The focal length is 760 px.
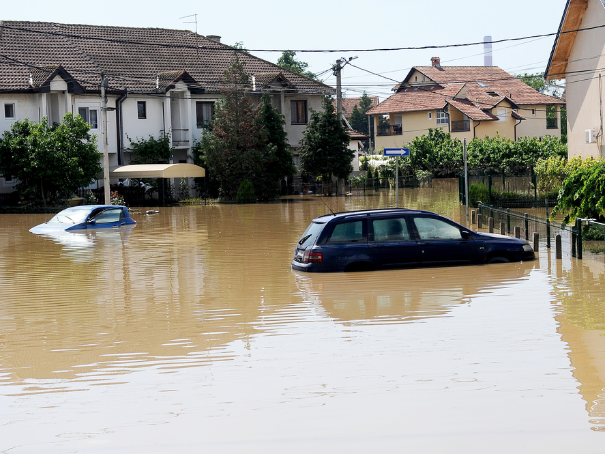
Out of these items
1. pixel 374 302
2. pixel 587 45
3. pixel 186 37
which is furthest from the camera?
pixel 186 37

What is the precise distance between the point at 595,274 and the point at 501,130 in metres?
57.6

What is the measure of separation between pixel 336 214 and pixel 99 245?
10.2 meters

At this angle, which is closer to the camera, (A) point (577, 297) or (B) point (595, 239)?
(A) point (577, 297)

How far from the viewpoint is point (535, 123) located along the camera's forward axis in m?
72.9

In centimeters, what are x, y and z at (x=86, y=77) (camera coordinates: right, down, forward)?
(-1347, -931, 4735)

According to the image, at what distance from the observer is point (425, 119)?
2826 inches

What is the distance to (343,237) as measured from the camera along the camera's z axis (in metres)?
15.0

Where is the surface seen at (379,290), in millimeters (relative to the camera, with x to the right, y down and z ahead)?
(1349, 1110, 13225)

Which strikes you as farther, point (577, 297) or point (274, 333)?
point (577, 297)

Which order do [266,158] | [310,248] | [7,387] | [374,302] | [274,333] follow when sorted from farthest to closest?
[266,158] → [310,248] → [374,302] → [274,333] → [7,387]

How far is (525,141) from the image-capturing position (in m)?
55.2

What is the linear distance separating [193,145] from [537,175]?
26.0 metres

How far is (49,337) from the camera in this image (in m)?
10.3

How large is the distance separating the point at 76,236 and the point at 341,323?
56.5ft

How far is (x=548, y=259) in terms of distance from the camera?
16971 millimetres

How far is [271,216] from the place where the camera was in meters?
34.0

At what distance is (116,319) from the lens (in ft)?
37.5

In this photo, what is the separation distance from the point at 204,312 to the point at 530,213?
68.6 ft

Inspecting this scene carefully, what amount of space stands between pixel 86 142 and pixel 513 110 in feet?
136

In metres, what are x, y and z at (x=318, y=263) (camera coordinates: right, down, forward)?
(0.32, 0.72, 14.87)

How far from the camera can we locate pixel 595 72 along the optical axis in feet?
92.6

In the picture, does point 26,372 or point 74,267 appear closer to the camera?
point 26,372
